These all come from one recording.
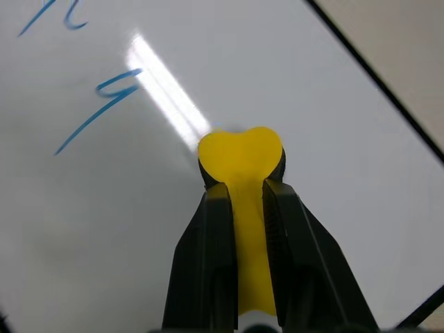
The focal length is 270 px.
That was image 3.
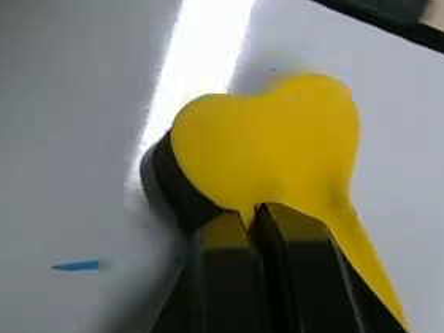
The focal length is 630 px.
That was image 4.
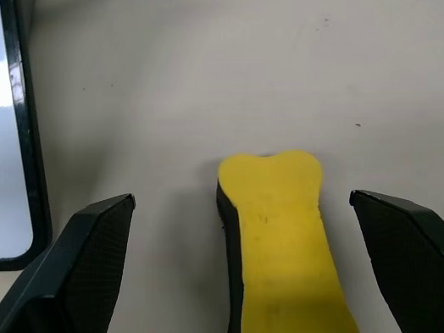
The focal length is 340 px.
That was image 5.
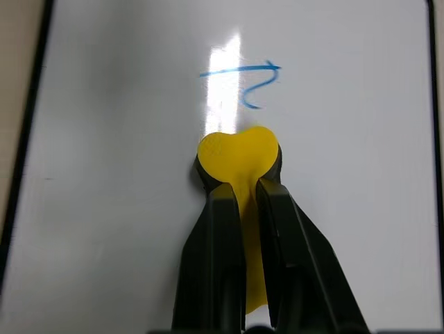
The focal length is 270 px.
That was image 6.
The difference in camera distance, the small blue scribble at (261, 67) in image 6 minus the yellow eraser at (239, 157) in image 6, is 2.4 cm.
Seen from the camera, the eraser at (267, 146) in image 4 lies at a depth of 10.5 cm.
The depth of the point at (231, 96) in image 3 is 13.9 cm.
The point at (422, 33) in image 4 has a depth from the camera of 12.9 cm.
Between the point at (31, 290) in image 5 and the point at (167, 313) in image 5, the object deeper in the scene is the point at (167, 313) in image 5.
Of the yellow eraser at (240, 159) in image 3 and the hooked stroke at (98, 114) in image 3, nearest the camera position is the yellow eraser.
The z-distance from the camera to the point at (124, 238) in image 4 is 10.7 cm.
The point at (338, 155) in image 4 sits 11.1 cm from the camera.
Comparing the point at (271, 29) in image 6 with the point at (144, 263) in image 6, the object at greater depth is the point at (271, 29) in image 6.
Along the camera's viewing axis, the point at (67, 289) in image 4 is 10.3 cm out.
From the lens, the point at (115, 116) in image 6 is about 11.5 cm away.
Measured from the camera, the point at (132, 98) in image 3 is 14.3 cm away.
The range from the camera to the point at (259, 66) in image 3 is 14.0 cm.
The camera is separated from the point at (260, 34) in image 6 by 13.2 cm.
